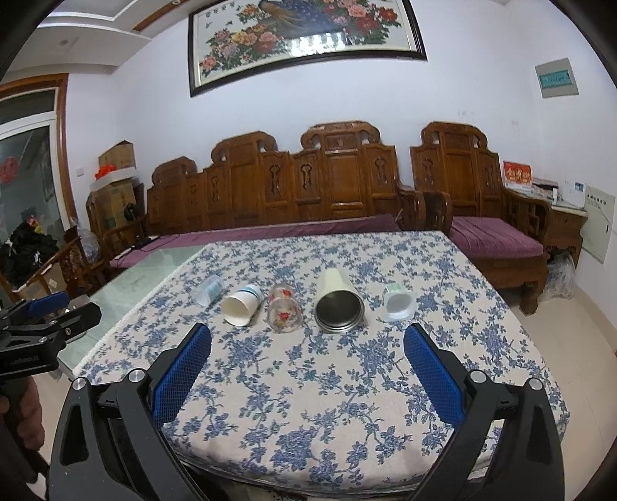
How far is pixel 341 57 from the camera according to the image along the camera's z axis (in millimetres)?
1182

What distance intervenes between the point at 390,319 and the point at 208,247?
2.658ft

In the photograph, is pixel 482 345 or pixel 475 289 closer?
pixel 482 345

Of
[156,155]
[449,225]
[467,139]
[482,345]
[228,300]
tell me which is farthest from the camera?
[156,155]

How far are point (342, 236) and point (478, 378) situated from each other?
0.85 meters

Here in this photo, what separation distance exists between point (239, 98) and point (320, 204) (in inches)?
40.98

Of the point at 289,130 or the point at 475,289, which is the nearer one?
the point at 475,289

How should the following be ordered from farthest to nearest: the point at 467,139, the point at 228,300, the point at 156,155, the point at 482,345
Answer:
the point at 156,155
the point at 467,139
the point at 228,300
the point at 482,345

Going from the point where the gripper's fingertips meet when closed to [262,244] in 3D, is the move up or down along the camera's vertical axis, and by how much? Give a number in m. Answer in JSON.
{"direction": "up", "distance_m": 0.098}

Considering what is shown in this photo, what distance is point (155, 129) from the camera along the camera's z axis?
161.9 centimetres

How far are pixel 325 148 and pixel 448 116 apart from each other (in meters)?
0.92

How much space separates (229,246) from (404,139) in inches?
50.75

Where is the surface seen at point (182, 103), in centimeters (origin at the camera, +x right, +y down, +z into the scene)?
(-106.6, -133.0, 149.1)

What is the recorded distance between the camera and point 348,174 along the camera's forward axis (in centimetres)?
145.5

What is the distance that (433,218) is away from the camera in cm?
100.9

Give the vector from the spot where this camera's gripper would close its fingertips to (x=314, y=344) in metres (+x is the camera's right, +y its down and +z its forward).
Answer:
(0.012, 0.114, 0.276)

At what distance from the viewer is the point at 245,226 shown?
5.515 ft

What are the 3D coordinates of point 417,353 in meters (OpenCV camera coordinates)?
(0.051, 0.043, 0.096)

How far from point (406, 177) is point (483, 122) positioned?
2.607 feet

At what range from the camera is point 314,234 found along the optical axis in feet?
4.29

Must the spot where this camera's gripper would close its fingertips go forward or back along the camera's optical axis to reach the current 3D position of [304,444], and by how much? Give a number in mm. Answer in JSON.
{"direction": "forward", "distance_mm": 104}

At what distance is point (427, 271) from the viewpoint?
0.58m

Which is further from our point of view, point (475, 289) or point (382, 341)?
point (475, 289)

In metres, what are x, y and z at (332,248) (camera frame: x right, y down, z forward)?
(0.084, -0.039, 0.799)

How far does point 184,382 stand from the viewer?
7.8 cm

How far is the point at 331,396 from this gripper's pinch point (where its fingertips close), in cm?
23.6

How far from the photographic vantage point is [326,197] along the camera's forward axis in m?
1.52
